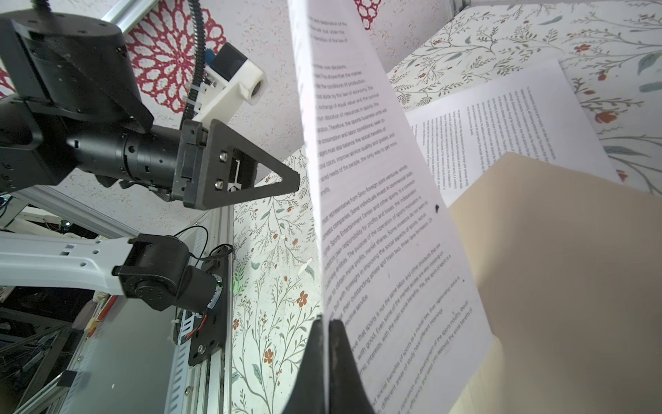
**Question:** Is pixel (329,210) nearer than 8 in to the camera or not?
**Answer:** Yes

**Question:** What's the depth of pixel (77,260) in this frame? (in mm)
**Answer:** Roughly 303 mm from the viewpoint.

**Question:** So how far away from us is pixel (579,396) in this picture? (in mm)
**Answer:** Depth: 155 mm.

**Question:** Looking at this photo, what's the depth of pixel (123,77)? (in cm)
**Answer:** I'd estimate 18.6 cm.

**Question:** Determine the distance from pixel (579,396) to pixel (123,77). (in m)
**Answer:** 0.399 m or so.

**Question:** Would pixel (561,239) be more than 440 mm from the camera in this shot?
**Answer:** No

